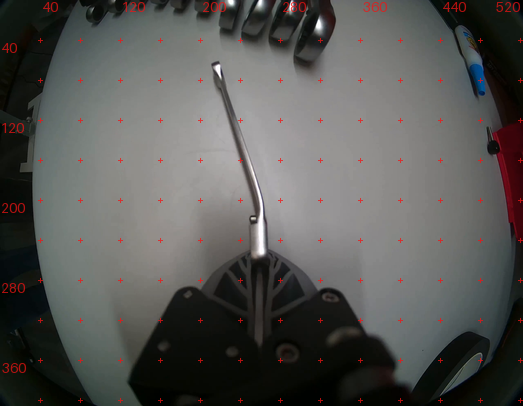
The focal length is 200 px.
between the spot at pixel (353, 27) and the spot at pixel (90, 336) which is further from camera The spot at pixel (353, 27).
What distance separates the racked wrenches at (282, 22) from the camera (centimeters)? Roughly 10.6 centimetres.
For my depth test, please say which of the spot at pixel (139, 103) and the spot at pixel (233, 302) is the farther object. The spot at pixel (139, 103).
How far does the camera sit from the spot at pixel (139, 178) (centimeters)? Roughly 11.5 centimetres.
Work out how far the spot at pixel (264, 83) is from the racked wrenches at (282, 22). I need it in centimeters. Roughly 3.8 centimetres.
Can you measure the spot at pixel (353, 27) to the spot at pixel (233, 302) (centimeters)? Roughly 21.1 centimetres.
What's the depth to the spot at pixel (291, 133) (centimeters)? Roughly 12.5 centimetres.
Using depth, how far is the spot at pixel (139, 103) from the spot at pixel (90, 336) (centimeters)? Roughly 15.8 centimetres.
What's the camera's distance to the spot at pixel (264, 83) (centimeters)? Roughly 12.5 centimetres.
